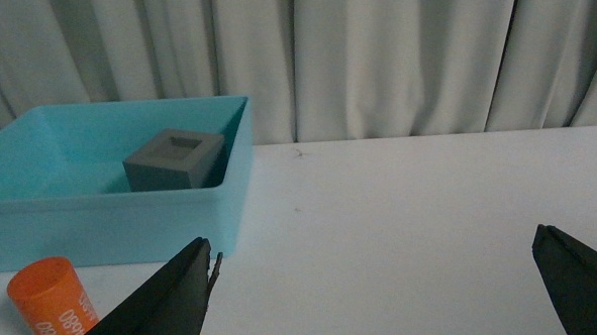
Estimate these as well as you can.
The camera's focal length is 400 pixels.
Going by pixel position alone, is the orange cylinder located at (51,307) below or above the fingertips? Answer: below
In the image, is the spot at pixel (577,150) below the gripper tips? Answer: no
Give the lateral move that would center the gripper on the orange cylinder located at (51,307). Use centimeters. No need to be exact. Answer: 24 left
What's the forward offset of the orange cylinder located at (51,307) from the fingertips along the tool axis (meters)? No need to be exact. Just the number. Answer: 0.15
